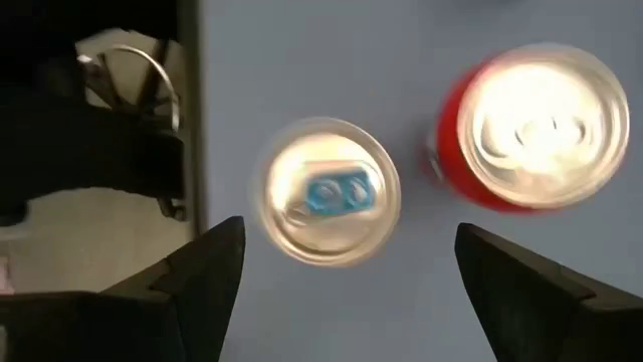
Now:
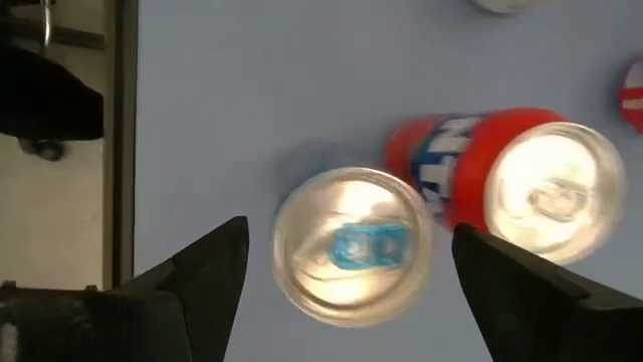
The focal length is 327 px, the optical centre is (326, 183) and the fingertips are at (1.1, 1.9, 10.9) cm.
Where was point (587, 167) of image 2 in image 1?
[589, 101]
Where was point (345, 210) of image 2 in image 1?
[316, 158]
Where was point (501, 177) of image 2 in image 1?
[482, 117]
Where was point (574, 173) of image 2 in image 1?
[576, 108]
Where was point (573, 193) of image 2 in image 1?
[571, 126]
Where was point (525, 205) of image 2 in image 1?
[516, 144]
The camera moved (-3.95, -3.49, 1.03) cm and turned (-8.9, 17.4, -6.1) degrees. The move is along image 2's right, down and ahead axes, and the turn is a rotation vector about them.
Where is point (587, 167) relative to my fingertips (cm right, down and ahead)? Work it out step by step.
Same point in image 1: (589, 101)
Lens distortion: small
With the camera's turn undone = (589, 101) rotated by (8.9, -17.4, 6.1) degrees = (469, 84)
Shift in x = 469 - 587 = -118 px
Pixels from centre = 469 - 326 = 143 px
Depth = (focal length × move right - pixels from centre × move ahead) / shift = (327 × (-3.95) - 143 × 1.03) / (-118) = (-1291.65 - 147.29) / (-118) = -1438.94 / (-118) = 12.2 cm
Right of the camera ≈ 9.9 cm
Down from the camera ≈ -0.6 cm
From the fingertips = (right, down, depth) - fingertips = (9.9, -0.6, 12.2) - (1.1, 1.9, 10.9) = (8.8, -2.5, 1.3) cm
Is that point where the fingertips would close? no
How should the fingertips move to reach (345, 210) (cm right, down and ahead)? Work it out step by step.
Same point in image 1: (316, 158)
Lens distortion: small
With the camera's turn undone = (316, 158) rotated by (8.9, -17.4, 6.1) degrees = (217, 96)
Shift in x = 217 - 345 = -128 px
Pixels from centre = 217 - 326 = -109 px
Depth = (focal length × move right - pixels from centre × move ahead) / shift = (327 × (-3.95) - (-109) × 1.03) / (-128) = (-1291.65 - (-112.27)) / (-128) = -1179.38 / (-128) = 9.2 cm
Right of the camera = (x - centre x) × depth / focal length = (345 - 326) × 9.2 / 327 = 0.5 cm
Down from the camera = (y - centre y) × depth / focal length = (210 - 183) × 9.2 / 327 = 0.8 cm
From the fingertips = (right, down, depth) - fingertips = (0.5, 0.8, 9.2) - (1.1, 1.9, 10.9) = (-0.6, -1.1, -1.7) cm
Is that point where the fingertips would close? maybe
